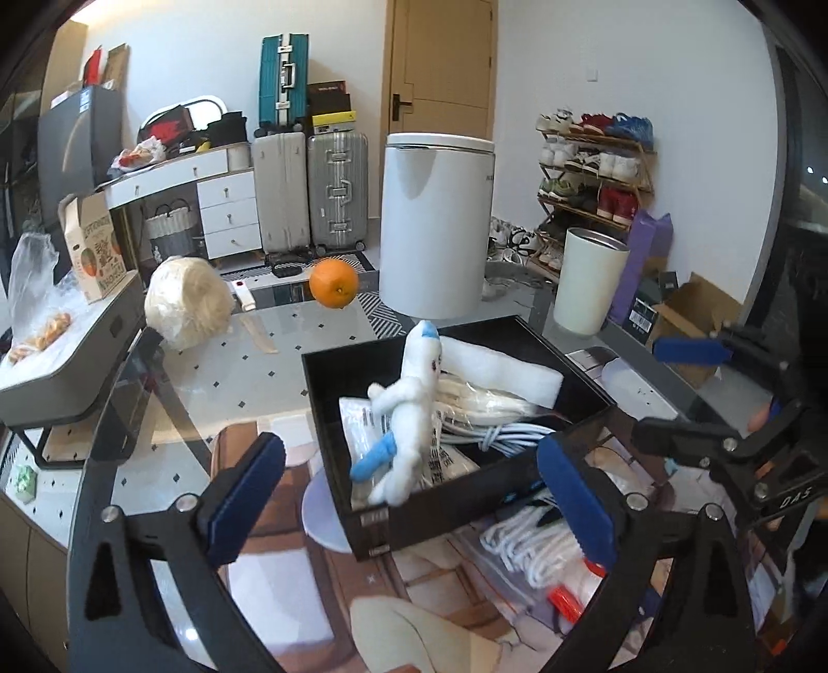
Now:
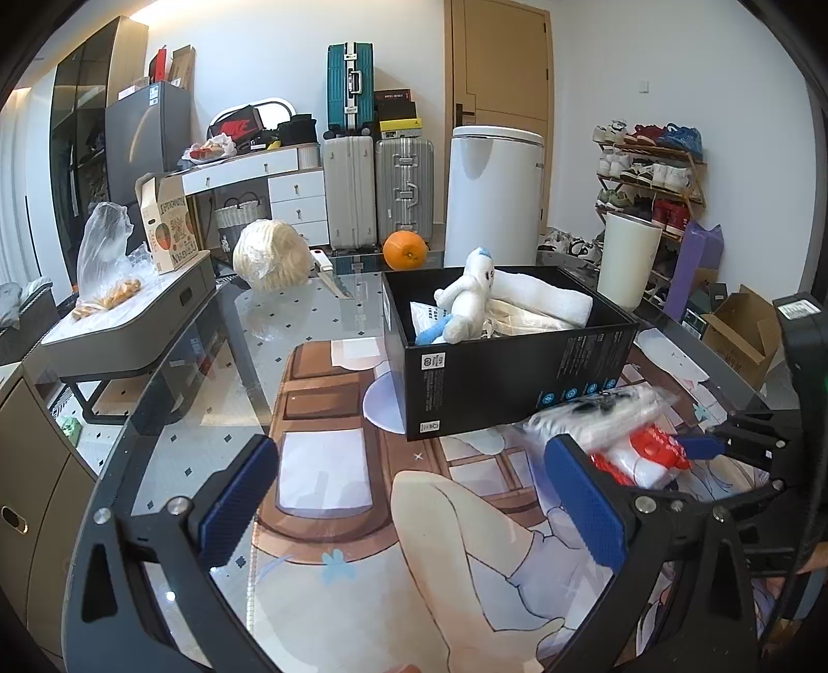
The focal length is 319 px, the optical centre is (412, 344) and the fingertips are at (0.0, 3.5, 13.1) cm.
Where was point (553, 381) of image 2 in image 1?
[517, 486]
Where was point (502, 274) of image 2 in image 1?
[451, 343]
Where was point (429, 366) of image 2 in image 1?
[371, 522]
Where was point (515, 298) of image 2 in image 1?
[468, 378]
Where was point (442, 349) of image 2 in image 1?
[384, 507]
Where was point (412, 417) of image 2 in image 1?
[358, 544]
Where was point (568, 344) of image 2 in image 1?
[536, 455]
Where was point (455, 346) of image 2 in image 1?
[398, 500]
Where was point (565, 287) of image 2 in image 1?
[529, 359]
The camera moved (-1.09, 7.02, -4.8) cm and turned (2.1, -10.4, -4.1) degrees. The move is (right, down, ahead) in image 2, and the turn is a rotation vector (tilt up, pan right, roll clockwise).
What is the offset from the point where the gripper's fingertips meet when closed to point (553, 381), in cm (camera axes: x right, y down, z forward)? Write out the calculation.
In image 1: (517, 486)
Lens distortion: too large to triangulate
Depth ≈ 19.8 cm
Right of the camera ≈ 9.5 cm
Down from the camera ≈ 2.5 cm
From the fingertips = (right, down, depth) − fingertips = (9.5, 2.5, 19.8) − (0.0, 3.5, 13.1) = (9.5, -1.0, 6.7) cm
Is that point where the fingertips would close? no
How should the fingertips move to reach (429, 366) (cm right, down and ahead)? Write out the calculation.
In image 1: (371, 522)
Lens distortion: too large to triangulate
Depth ≈ 17.0 cm
Right of the camera = (x − centre x) × depth / focal length = (429 − 412) × 17.0 / 319 = 0.9 cm
Down from the camera = (y − centre y) × depth / focal length = (366 − 344) × 17.0 / 319 = 1.2 cm
From the fingertips = (right, down, depth) − fingertips = (0.9, 1.2, 17.0) − (0.0, 3.5, 13.1) = (0.9, -2.3, 3.9) cm
Is that point where the fingertips would close? no
